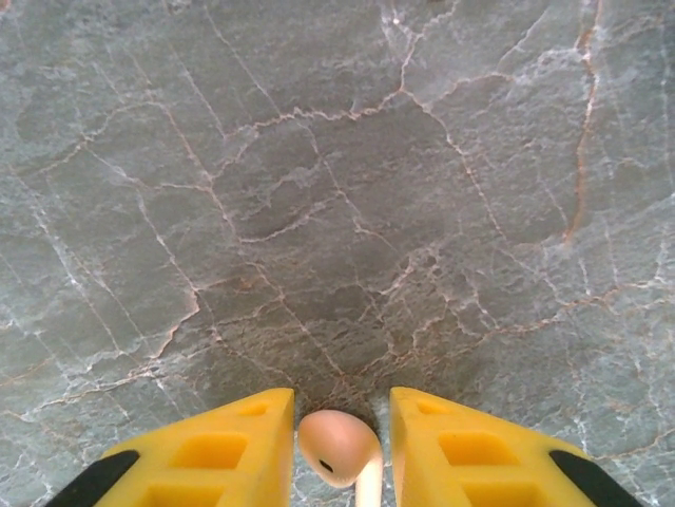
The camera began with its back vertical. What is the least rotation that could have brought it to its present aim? around 73 degrees
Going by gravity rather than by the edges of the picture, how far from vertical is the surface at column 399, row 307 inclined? around 90 degrees
